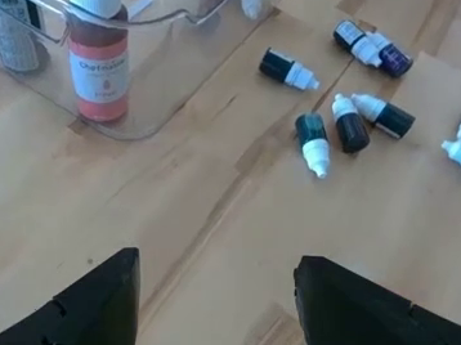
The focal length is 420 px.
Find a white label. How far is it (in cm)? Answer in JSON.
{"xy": [98, 75], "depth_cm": 25.0}
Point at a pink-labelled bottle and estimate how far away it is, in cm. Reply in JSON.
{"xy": [98, 43], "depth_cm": 22.8}
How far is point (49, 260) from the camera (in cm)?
24.1
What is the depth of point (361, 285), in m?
0.085
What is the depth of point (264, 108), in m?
0.317
